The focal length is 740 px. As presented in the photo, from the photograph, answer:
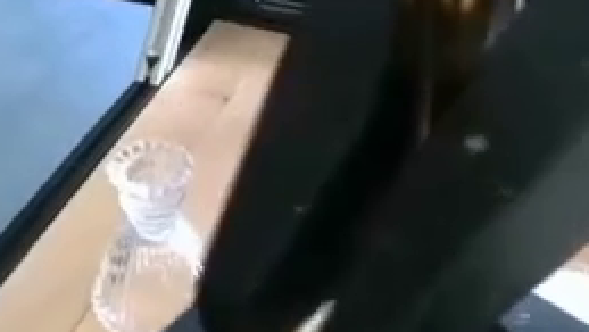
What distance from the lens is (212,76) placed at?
556 mm

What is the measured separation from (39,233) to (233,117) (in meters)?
0.159

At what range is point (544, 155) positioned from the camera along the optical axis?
0.206 ft

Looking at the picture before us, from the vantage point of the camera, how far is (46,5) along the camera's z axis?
2.239m

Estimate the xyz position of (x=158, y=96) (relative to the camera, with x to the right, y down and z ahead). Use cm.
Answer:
(-9.8, -5.0, 53.1)

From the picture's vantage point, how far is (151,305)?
15.19 inches

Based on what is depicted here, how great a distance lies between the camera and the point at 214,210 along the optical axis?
1.463 ft

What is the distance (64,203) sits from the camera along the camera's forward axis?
44.2 cm

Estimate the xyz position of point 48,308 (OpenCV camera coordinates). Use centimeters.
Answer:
(-12.7, 7.3, 38.2)

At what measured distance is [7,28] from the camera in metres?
2.124

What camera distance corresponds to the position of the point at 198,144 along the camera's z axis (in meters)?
0.494

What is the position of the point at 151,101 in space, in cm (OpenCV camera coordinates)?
(-10.2, -4.7, 52.6)

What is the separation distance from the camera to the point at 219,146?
493 mm
